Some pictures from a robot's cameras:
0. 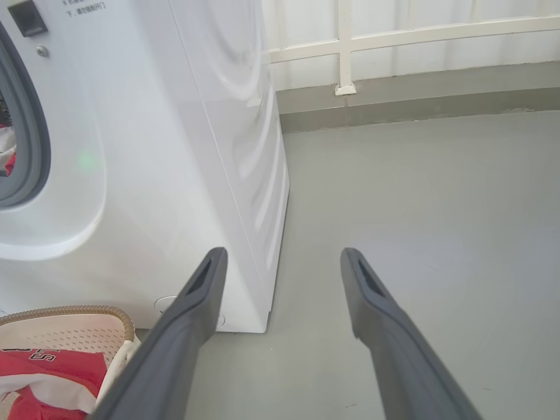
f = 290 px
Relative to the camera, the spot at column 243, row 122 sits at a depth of 352 mm.
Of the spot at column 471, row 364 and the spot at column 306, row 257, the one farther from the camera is the spot at column 306, row 257.
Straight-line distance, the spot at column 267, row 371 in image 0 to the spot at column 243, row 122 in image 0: 337 mm.
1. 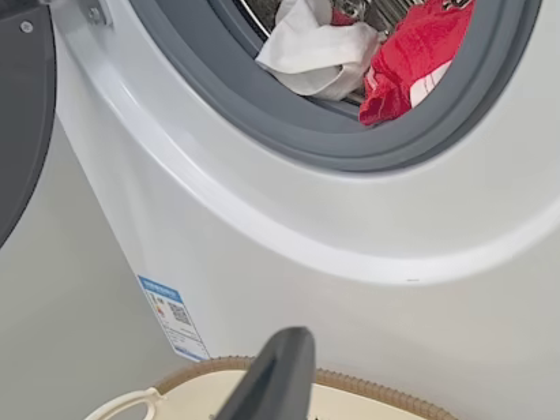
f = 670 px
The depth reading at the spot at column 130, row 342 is 808 mm.
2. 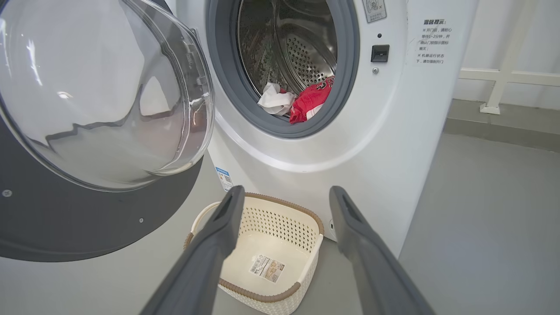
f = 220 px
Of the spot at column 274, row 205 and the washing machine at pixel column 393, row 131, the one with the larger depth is the spot at column 274, row 205.
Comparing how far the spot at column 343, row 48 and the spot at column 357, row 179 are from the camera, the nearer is the spot at column 343, row 48.
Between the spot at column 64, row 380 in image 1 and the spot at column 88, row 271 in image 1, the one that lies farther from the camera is the spot at column 88, row 271 in image 1.
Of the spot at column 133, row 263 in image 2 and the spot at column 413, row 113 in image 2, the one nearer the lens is the spot at column 413, row 113 in image 2.
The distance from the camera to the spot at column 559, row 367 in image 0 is 337 mm.
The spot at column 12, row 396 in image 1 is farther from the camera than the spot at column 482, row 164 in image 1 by 425 mm.
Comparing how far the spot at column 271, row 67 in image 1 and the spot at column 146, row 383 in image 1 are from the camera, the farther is the spot at column 146, row 383 in image 1.
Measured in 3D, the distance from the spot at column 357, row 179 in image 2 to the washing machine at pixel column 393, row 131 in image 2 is 113 mm.
